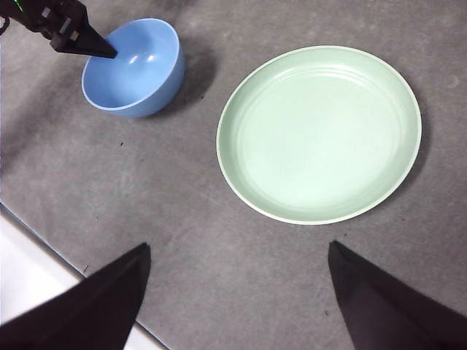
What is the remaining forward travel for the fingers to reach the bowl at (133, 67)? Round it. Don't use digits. Thirty-eight centimetres
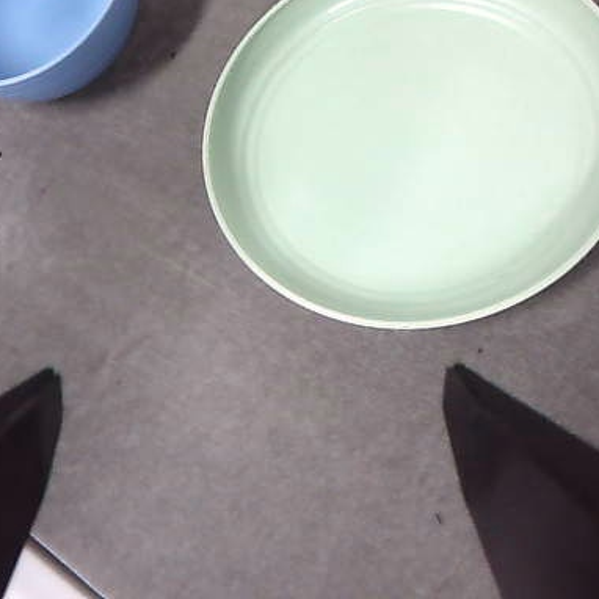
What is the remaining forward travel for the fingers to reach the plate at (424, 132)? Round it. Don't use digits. Twenty-four centimetres
